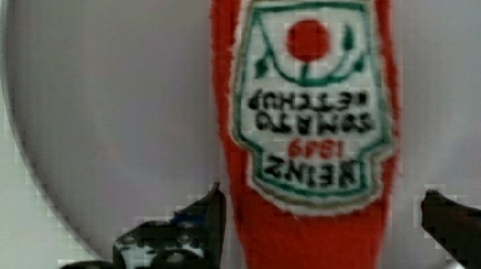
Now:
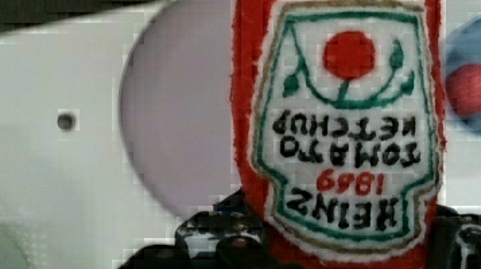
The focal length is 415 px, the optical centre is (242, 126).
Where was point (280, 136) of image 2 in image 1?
moved
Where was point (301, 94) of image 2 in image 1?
moved
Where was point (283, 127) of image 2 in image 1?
moved
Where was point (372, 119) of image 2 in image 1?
moved
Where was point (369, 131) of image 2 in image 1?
moved
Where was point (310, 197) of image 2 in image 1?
moved
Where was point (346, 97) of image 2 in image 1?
moved
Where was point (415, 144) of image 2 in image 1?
moved
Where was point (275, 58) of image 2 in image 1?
moved
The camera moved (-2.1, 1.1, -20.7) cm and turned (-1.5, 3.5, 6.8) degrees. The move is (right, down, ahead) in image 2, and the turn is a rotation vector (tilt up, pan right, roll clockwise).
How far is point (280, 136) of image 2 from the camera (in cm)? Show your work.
Match in image 1: it moved, so can't triangulate
Depth ≈ 13.0 cm
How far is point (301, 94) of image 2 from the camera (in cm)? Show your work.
Match in image 1: it moved, so can't triangulate
Depth ≈ 12.9 cm
